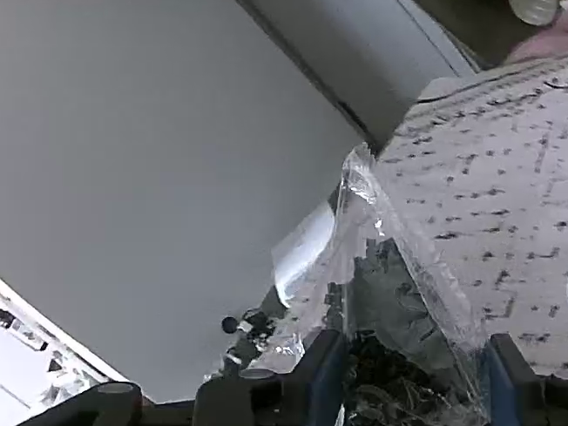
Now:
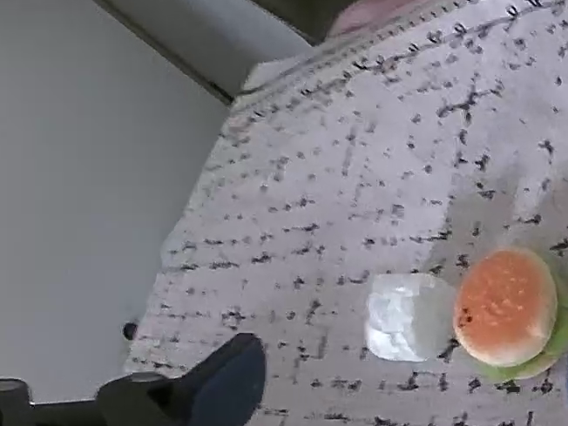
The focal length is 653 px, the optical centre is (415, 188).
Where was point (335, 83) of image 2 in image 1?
[527, 97]
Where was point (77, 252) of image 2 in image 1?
[192, 240]
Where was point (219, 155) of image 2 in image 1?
[397, 150]
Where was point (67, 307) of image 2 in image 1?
[173, 290]
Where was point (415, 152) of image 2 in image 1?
out of view
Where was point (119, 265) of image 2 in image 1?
[230, 260]
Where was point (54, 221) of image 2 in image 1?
[175, 207]
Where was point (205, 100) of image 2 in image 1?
[335, 118]
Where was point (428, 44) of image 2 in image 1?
out of view
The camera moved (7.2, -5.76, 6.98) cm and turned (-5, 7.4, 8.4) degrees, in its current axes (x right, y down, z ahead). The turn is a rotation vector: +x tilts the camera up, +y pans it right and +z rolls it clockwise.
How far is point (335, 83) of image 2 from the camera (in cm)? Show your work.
In image 1: (527, 97)
Lens distortion: small
Without the rotation = (527, 97) rotated by (5, -7.4, -8.4) degrees = (424, 30)
Parallax in x = 424 - 335 = 89 px
Pixels from centre = 424 - 415 = 9 px
Depth = (focal length · move right - pixels from centre · move ahead) / parallax = (653 · 7.2 - 9 · 6.98) / 89 = (4701.6 - 62.82) / 89 = 4638.78 / 89 = 52.1 cm
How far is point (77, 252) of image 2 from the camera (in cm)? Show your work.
In image 1: (192, 240)
Lens distortion: too large to triangulate
Depth ≈ 134.7 cm
